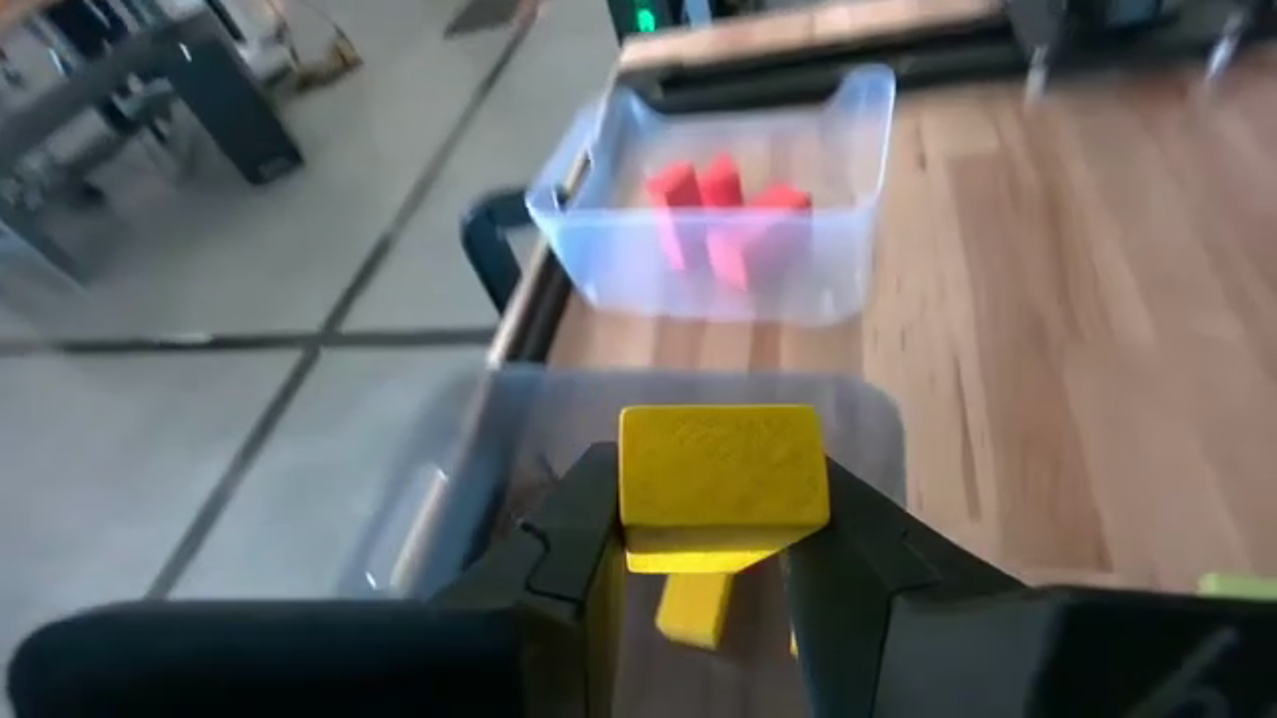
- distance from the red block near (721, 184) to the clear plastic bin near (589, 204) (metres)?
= 0.087
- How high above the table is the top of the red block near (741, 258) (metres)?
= 0.074
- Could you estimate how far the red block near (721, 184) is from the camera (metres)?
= 0.413
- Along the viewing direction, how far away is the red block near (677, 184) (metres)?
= 0.380
